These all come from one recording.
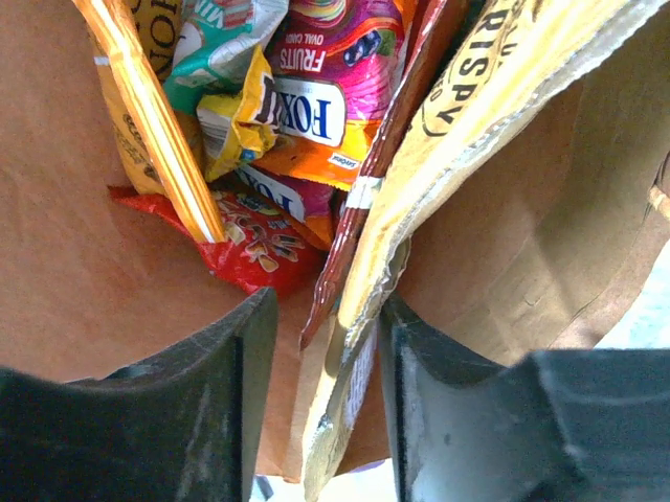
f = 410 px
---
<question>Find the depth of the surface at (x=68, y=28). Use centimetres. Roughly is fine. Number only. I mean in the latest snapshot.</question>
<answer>21</answer>
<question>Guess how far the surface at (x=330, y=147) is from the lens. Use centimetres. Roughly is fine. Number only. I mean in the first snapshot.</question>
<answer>23</answer>
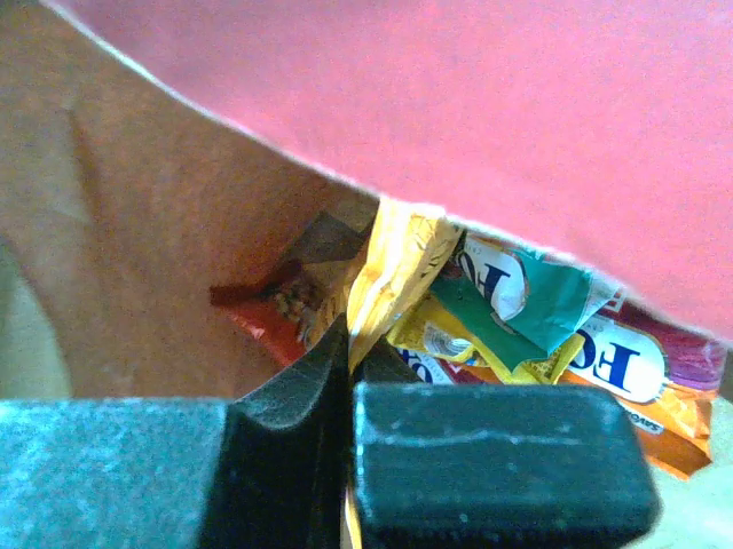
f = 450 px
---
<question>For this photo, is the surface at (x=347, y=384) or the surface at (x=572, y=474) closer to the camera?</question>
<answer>surface at (x=572, y=474)</answer>
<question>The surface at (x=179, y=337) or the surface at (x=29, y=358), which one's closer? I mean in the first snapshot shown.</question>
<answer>surface at (x=29, y=358)</answer>
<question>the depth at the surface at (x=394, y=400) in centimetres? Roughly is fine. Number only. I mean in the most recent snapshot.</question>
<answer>3</answer>
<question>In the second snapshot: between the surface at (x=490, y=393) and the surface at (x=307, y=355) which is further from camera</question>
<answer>surface at (x=307, y=355)</answer>
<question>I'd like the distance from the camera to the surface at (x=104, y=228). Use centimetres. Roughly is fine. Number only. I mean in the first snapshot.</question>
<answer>26</answer>
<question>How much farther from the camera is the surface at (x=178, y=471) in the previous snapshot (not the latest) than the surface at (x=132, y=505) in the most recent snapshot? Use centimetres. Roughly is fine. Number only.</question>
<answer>4</answer>
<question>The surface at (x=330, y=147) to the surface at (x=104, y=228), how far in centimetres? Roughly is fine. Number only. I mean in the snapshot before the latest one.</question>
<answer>15</answer>
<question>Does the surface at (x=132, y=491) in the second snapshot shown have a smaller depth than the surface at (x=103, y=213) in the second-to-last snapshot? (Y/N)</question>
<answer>Y</answer>
